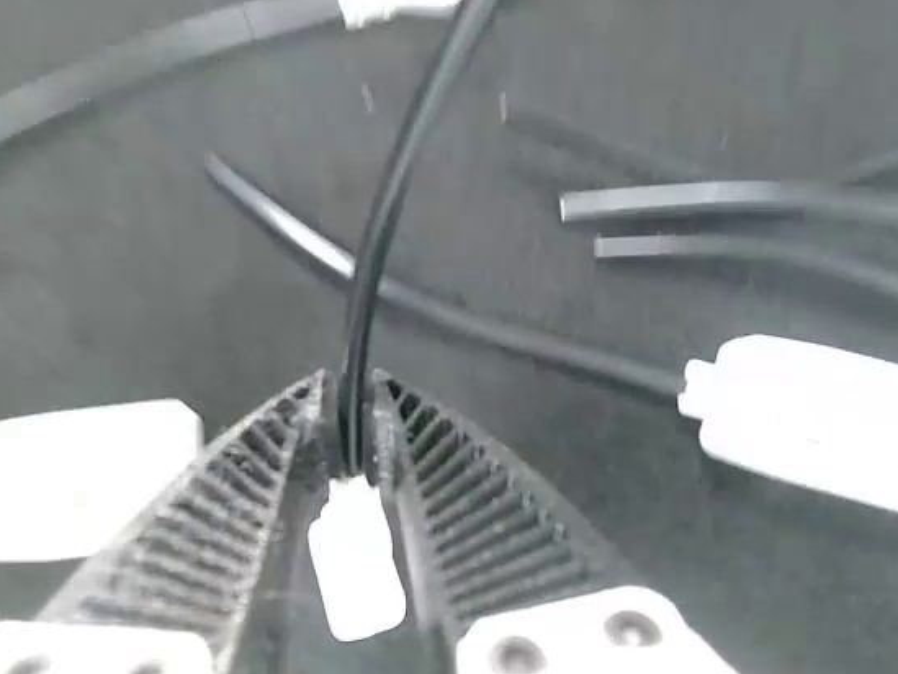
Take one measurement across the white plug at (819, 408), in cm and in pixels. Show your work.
Actual size ≈ 3.3 cm
Opposite edges: (800, 485), (835, 349)
Apparent size = √((835 − 800)² + (485 − 349)²) = 140 px
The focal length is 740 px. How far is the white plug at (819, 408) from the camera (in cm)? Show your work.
Depth = focal length × actual size ÷ apparent size = 740 × 3.3 ÷ 140 = 17.4 cm
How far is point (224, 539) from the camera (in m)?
0.09
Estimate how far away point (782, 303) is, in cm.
18.1
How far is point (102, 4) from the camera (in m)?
0.20
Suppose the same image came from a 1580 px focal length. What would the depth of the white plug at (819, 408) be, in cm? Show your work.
Depth = focal length × actual size ÷ apparent size = 1580 × 3.3 ÷ 140 = 37.2 cm
